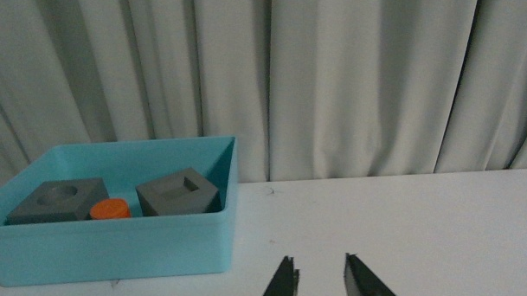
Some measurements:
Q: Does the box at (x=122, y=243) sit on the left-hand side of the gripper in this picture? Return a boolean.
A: True
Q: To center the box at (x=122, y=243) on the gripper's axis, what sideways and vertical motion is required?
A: Go 19.8 centimetres to the left and 20.1 centimetres down.
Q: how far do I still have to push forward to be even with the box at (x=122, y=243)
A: Looks like 25.0 centimetres.
